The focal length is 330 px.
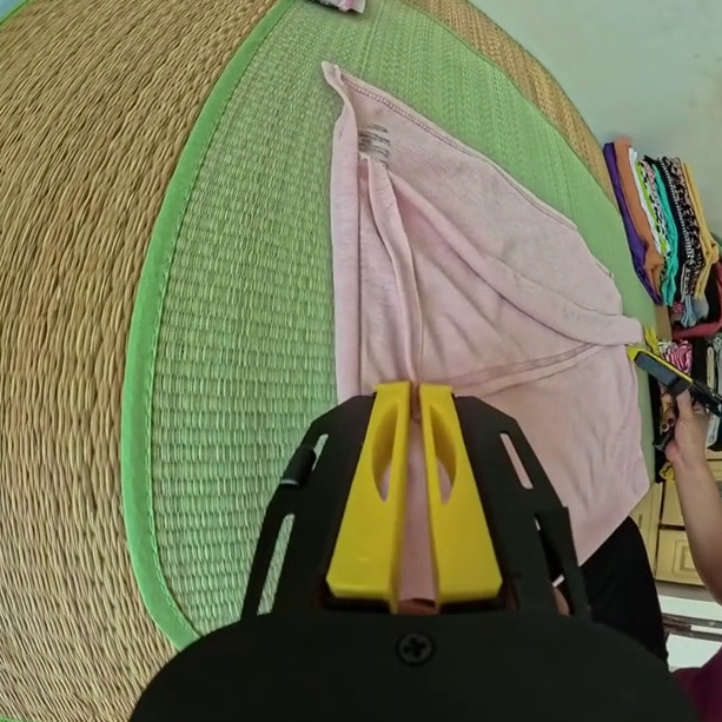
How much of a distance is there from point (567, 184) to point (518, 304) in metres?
0.465

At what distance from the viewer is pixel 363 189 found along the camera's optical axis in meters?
0.245

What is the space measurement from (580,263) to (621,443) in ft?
1.132

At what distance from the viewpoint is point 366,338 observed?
0.237m

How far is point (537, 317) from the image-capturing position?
0.366 m

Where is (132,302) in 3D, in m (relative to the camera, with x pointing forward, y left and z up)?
(0.171, 0.135, 0.037)

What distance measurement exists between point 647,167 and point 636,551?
1246 mm

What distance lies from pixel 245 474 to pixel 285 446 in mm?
30

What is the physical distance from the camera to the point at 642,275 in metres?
0.850

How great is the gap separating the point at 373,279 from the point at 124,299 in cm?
16.9

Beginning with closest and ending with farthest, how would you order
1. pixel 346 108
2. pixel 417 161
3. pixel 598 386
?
pixel 346 108
pixel 417 161
pixel 598 386

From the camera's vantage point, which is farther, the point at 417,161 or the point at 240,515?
the point at 417,161

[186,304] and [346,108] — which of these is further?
[346,108]

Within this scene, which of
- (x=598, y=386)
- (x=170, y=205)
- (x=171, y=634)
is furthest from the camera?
(x=598, y=386)

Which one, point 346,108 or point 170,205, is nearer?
point 170,205

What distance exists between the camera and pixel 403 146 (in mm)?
301

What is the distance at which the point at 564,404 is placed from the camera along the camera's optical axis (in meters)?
0.379

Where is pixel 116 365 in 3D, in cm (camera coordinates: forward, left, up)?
(16.1, 13.8, 0.1)

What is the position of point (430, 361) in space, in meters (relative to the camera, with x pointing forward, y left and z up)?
(0.269, -0.057, 0.000)

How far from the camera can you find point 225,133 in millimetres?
211

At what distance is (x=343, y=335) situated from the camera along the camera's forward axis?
0.231 metres

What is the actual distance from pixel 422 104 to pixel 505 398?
0.370m

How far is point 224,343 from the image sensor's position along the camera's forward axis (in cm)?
19.4
